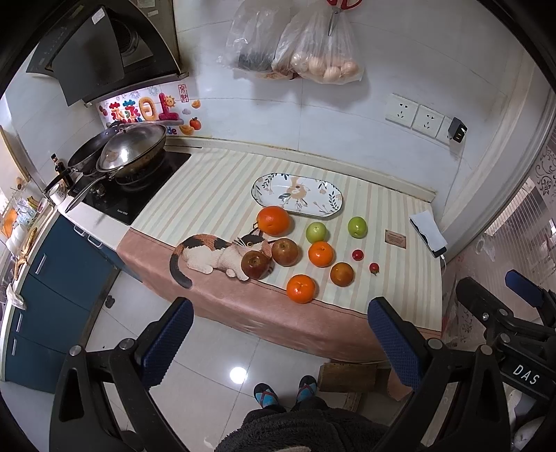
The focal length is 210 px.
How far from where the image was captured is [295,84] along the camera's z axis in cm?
52.9

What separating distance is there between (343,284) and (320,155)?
471mm

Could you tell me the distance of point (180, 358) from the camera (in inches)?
39.45

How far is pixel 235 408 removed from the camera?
863 mm

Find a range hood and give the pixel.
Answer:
(101, 52)

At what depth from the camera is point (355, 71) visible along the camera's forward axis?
1.274ft

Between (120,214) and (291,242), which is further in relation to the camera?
(120,214)

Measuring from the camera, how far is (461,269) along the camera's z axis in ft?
1.81

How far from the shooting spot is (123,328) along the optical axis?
1062 mm

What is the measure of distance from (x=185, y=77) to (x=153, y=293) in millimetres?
1288

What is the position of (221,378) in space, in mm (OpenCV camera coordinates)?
(-322, 794, 962)

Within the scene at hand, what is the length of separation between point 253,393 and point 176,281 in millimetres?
867

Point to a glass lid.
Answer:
(133, 148)

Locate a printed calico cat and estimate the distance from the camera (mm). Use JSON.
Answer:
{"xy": [208, 252], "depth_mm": 540}

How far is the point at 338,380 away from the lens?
806 millimetres

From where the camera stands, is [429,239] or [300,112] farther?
[300,112]

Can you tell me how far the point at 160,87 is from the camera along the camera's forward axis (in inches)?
24.40

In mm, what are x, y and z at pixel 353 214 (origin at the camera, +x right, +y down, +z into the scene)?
(224, -66, 621)

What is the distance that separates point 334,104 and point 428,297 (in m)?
0.62
